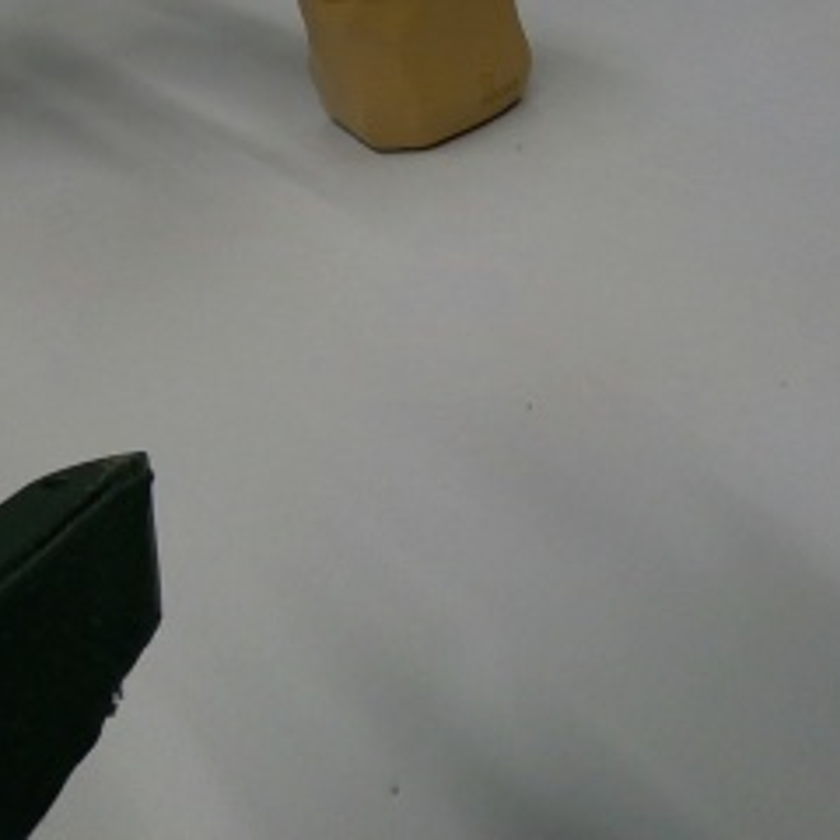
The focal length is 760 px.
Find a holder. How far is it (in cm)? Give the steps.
Location: (414, 71)
Endpoints: (313, 77), (526, 77)
Apparent span = 526 − 313 = 213 px
True span ≈ 8.1 cm
Distance = focal length × true span ÷ apparent span = 760 × 8.1 ÷ 213 = 28.9 cm
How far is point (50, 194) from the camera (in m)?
0.31
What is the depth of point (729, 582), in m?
0.16
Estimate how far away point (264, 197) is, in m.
0.28
